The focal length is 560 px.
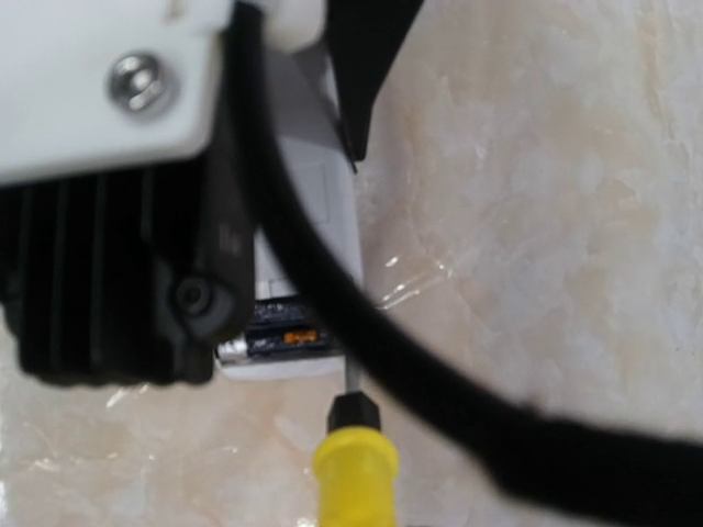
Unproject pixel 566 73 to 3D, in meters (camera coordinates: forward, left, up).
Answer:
(0.229, -0.096, 0.083)

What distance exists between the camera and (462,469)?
21.8 centimetres

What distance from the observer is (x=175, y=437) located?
18.9 centimetres

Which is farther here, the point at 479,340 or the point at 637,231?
the point at 637,231

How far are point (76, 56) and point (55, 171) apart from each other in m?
0.013

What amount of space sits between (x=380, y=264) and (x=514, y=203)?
0.063 meters

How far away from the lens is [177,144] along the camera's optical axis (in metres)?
0.054

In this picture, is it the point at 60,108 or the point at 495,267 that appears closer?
the point at 60,108

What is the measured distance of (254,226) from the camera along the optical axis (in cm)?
7.0

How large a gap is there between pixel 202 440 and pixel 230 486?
2.0 centimetres

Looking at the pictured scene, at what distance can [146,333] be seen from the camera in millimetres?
60

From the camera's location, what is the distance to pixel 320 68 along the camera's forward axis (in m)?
0.163

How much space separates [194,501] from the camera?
0.627 ft

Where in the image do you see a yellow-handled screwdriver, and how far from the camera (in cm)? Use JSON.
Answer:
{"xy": [354, 467], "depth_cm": 10.5}

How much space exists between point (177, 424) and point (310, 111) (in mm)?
116

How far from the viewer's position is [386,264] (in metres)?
0.208

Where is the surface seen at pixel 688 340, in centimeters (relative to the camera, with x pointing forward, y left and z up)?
(24.9, -16.8, -3.8)

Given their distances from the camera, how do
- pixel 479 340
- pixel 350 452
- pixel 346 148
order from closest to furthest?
pixel 350 452
pixel 346 148
pixel 479 340
